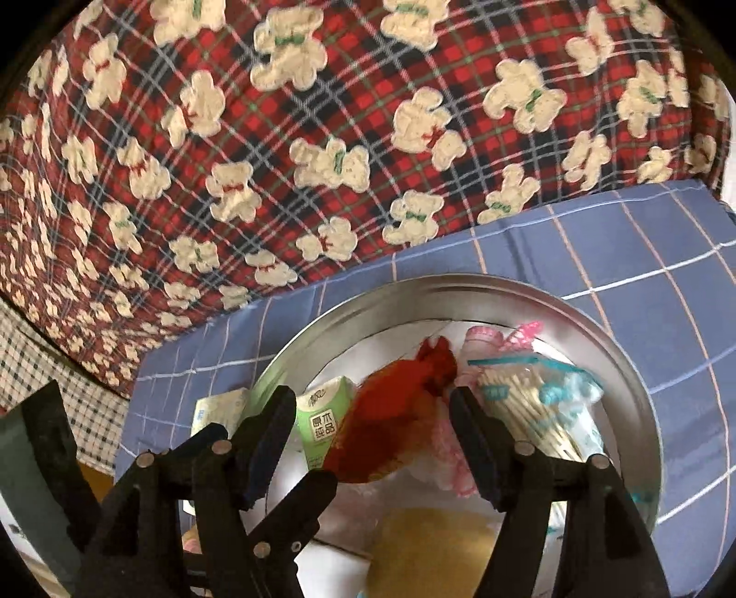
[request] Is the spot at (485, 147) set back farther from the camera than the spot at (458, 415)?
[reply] yes
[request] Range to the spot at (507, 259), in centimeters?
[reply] 24 centimetres
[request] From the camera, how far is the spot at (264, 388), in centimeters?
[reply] 21 centimetres
